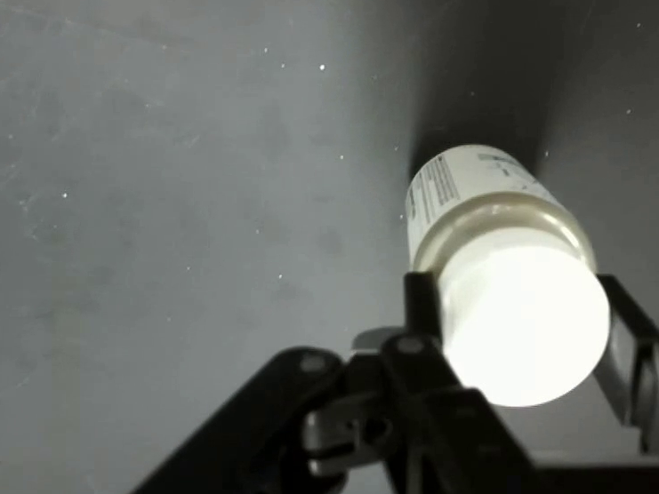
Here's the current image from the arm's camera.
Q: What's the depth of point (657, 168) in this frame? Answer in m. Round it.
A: 0.25 m.
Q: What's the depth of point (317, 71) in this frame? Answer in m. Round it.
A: 0.25 m.
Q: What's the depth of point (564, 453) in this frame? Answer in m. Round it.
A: 0.31 m.
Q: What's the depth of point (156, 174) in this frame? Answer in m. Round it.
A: 0.27 m.
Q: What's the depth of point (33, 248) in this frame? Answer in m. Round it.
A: 0.29 m.
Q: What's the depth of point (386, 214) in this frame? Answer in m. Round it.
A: 0.27 m.
